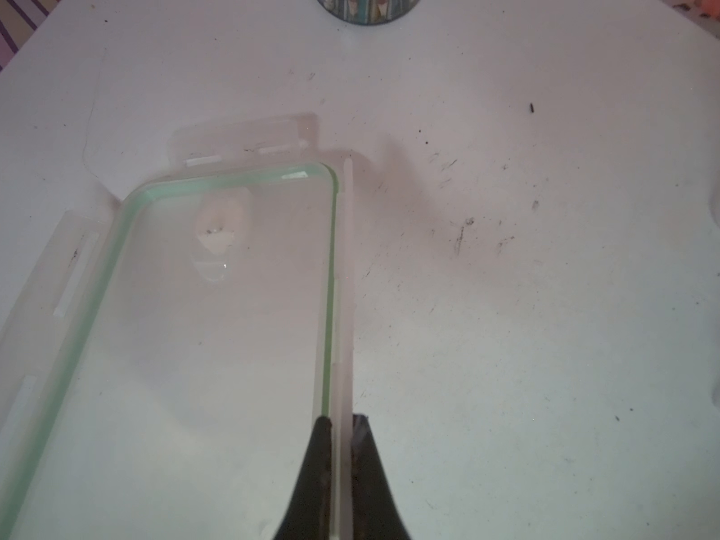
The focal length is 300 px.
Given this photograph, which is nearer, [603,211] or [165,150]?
[165,150]

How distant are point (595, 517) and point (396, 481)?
115mm

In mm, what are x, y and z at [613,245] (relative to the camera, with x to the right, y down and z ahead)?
(158, -15, 202)

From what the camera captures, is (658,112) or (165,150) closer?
(165,150)

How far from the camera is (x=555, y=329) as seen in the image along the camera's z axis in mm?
194

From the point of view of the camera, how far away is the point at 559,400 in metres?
0.191

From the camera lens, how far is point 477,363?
0.619 feet

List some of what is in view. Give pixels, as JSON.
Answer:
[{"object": "green-sealed clear lid", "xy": [205, 327]}]

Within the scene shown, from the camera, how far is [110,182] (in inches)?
7.06

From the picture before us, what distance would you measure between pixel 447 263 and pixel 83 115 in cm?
25.3

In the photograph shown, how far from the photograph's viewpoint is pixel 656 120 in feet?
0.698

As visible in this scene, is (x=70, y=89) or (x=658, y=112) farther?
(x=658, y=112)

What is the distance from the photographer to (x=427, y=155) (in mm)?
198

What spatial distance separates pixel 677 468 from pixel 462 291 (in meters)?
0.154

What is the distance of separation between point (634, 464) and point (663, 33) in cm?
26.2

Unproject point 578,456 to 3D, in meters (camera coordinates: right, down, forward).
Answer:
(0.127, 0.102, 0.189)

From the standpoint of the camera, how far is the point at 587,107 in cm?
21.0

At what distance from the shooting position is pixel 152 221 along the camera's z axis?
0.179 m
